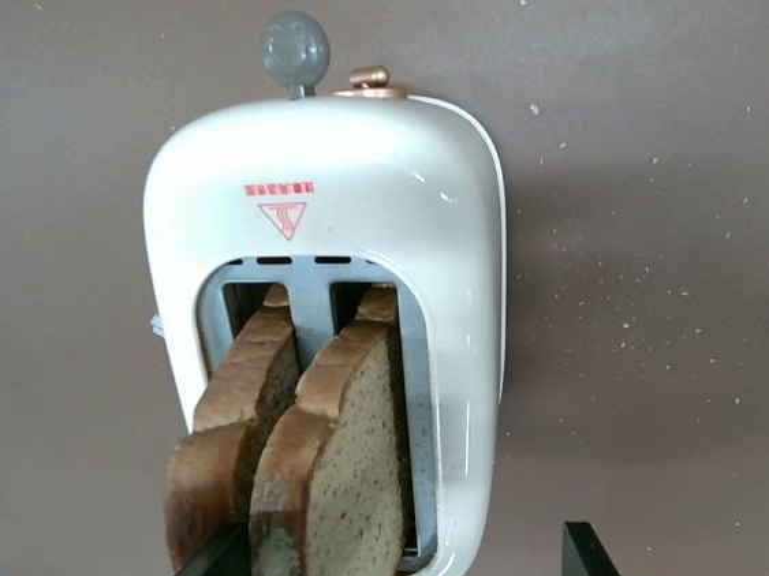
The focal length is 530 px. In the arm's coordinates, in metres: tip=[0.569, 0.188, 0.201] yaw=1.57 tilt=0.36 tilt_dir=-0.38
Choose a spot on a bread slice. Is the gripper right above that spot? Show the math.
Bread slice: at (329, 512)
Going straight down, the gripper lands at: (430, 445)
Gap right in the picture ≈ -0.023 m
Gap up in the picture ≈ 0.011 m, after correcting for the viewing angle (in raw pixels, the point is below the landing spot)
Picture right, in the arm's axes = (cos(yaw), sin(yaw)) = (cos(1.57), sin(1.57)) = (0.001, 1.000)
Picture up, in the arm's axes = (-sin(yaw), cos(yaw)) = (-1.000, 0.001)
Move = gap right * picture right + gap up * picture up = -0.023 * (0.001, 1.000) + 0.011 * (-1.000, 0.001) = (-0.011, -0.023) m
New position = tip + move = (0.569, 0.188) + (-0.011, -0.023) = (0.558, 0.165) m
Length of the move = sqrt((-0.011)^2 + (-0.023)^2) = 0.025 m
Lined up (within 0.02 m)? 0.025 >= 0.02, so no
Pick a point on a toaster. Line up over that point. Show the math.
Toaster: at (325, 197)
Going straight down, the gripper lands at: (430, 445)
Gap right in the picture ≈ -0.033 m
Gap up in the picture ≈ 0.095 m
Picture right, in the arm's axes = (cos(yaw), sin(yaw)) = (cos(1.57), sin(1.57)) = (0.001, 1.000)
Picture up, in the arm's axes = (-sin(yaw), cos(yaw)) = (-1.000, 0.001)
Move = gap right * picture right + gap up * picture up = -0.033 * (0.001, 1.000) + 0.095 * (-1.000, 0.001) = (-0.095, -0.033) m
New position = tip + move = (0.569, 0.188) + (-0.095, -0.033) = (0.474, 0.155) m
Length of the move = sqrt((-0.095)^2 + (-0.033)^2) = 0.101 m
Lined up to begin with (within 0.02 m)? 0.101 >= 0.02, so no
